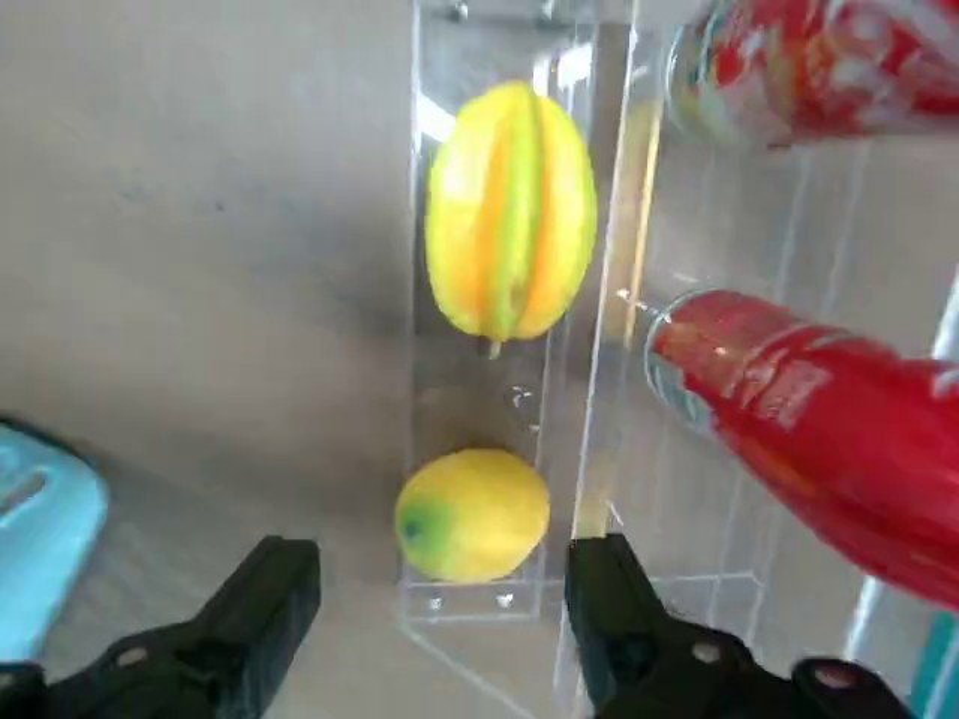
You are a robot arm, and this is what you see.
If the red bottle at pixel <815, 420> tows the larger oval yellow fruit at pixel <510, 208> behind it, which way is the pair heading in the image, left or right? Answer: right
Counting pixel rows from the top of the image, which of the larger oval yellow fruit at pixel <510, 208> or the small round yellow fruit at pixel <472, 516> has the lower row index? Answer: the larger oval yellow fruit
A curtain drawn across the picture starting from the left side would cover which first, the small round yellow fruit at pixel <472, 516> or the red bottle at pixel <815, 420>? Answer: the small round yellow fruit
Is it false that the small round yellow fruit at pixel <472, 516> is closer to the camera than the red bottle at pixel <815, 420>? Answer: yes
